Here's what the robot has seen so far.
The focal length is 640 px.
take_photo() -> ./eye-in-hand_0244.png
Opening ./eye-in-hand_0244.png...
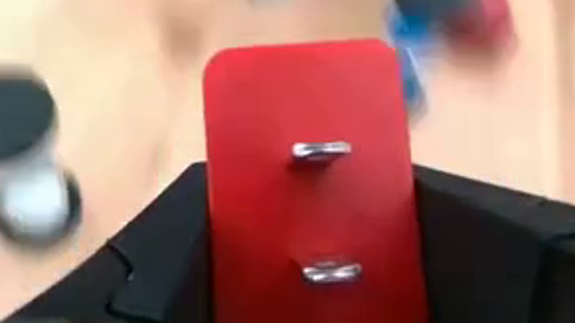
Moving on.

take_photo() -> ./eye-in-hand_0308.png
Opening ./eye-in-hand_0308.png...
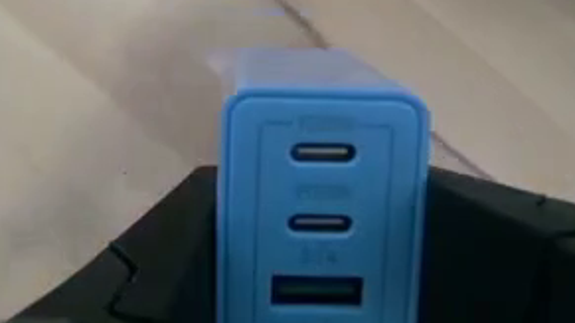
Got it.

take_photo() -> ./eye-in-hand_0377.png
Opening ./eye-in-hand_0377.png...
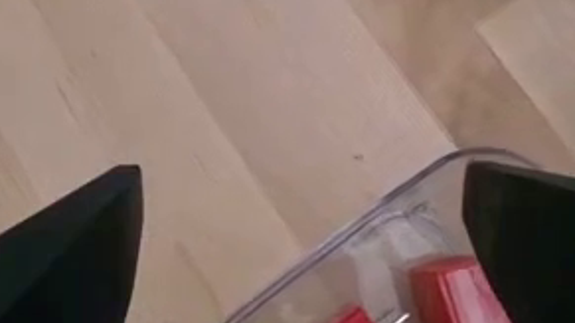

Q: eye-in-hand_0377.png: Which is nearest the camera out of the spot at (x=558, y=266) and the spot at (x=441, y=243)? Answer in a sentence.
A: Pretty sure it's the spot at (x=558, y=266).
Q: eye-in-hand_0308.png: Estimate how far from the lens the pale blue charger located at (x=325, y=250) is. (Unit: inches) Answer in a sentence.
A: I'd estimate 3.6 in.
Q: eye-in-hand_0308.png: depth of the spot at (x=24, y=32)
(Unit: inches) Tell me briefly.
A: Looks like 12.3 in.
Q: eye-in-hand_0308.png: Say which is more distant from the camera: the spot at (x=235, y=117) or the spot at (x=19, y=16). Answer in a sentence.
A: That would be the spot at (x=19, y=16).
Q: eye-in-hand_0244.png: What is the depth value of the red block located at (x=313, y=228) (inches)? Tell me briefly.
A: 3.5 in, roughly.
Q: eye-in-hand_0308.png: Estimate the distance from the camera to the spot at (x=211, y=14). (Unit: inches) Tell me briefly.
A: About 12.7 in from the camera.
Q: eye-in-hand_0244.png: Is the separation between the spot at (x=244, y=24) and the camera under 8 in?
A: no
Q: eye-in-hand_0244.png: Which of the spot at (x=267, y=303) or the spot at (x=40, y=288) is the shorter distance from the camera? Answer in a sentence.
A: That would be the spot at (x=267, y=303).
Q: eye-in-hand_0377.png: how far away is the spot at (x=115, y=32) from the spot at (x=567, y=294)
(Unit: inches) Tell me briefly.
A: Just about 11.3 in.
